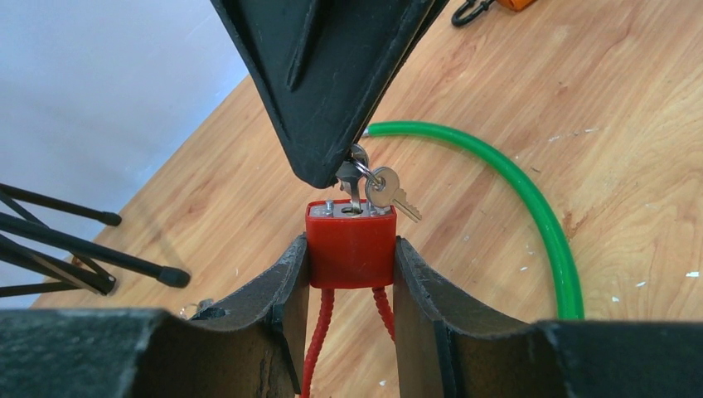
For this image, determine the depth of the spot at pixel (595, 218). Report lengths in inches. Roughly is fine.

8in.

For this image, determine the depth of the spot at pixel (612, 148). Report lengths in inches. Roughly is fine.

9in.

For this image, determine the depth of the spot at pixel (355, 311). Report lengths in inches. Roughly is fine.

10in.

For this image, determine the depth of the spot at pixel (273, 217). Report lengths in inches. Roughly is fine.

13in.

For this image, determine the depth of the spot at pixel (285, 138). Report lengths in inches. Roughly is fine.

5in.

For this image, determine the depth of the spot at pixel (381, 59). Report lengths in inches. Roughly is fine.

4in.

